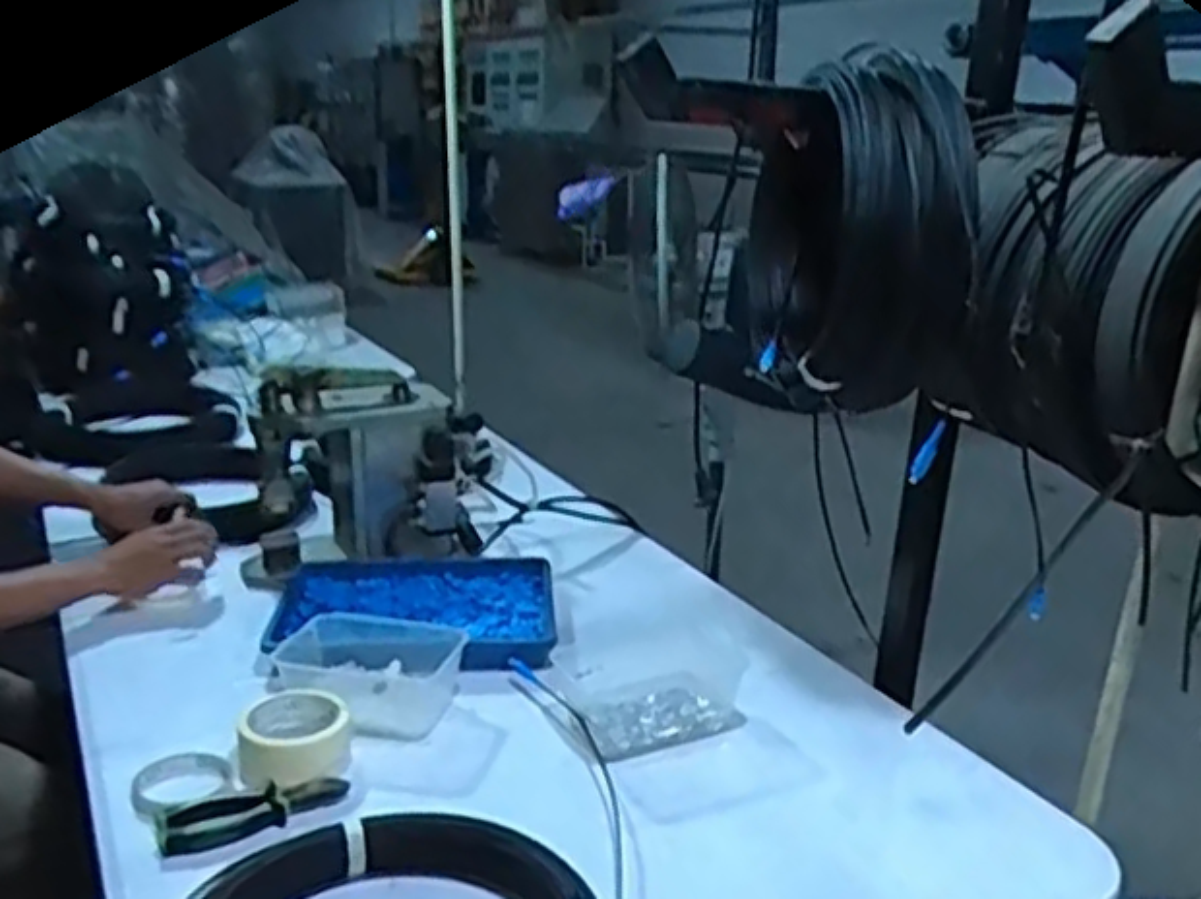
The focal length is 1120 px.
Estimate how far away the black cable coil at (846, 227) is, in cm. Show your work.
Opposite edges: (894, 47), (839, 407)
Physical span ≈ 32.4 cm
Span in pixels = √((894 − 839)² + (407 − 47)²) = 364 px
Depth = focal length × physical span / span in pixels = 1120 × 32.4 / 364 = 99.7 cm
